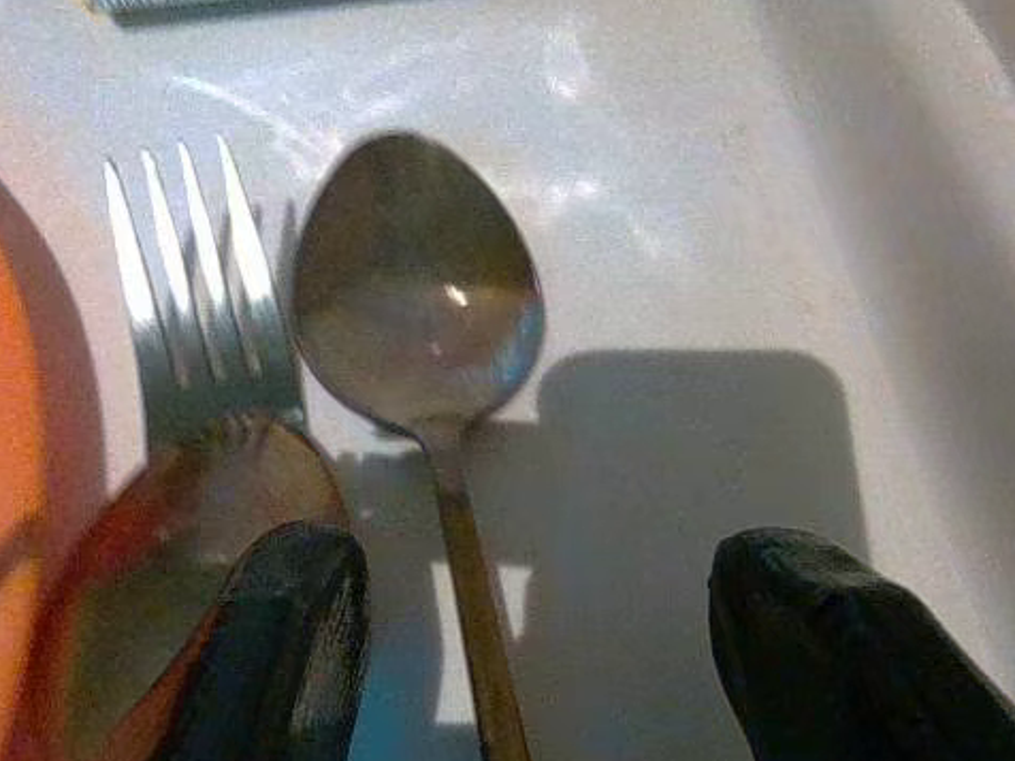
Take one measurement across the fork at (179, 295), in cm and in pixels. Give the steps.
Actual size ≈ 2.3 cm
Endpoints: (126, 305), (273, 280)
Apparent size = sqrt((273 - 126)^2 + (305 - 280)^2) = 149 px
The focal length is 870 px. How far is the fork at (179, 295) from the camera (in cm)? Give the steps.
Distance from the camera = focal length * actual size / apparent size = 870 * 2.3 / 149 = 13.4 cm
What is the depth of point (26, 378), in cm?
12.4
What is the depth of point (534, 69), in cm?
16.5
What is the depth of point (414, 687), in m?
0.116
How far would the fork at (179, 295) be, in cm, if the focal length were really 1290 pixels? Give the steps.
Distance from the camera = focal length * actual size / apparent size = 1290 * 2.3 / 149 = 19.9 cm
